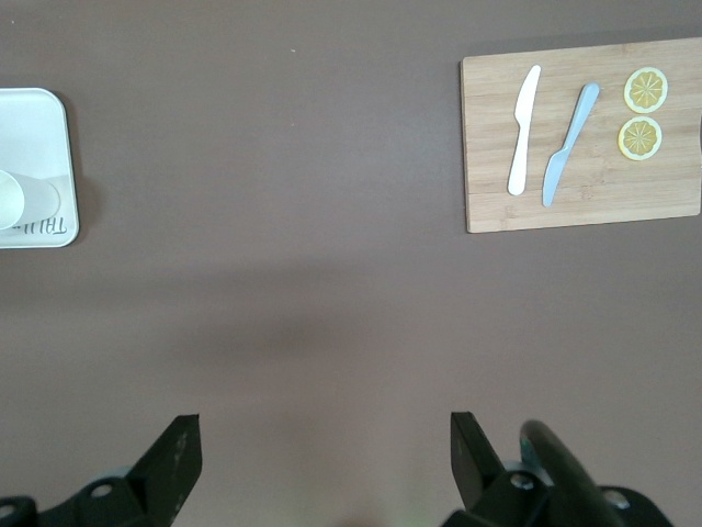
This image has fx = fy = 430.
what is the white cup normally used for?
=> holding drinks
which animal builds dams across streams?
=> the beaver
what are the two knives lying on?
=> a wooden cutting board
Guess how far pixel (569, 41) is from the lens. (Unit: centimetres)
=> I'd estimate 57.4 cm.
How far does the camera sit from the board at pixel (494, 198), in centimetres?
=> Its depth is about 59.7 cm.
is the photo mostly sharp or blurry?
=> sharp
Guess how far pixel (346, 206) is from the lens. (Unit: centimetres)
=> Maybe 61.0 cm.
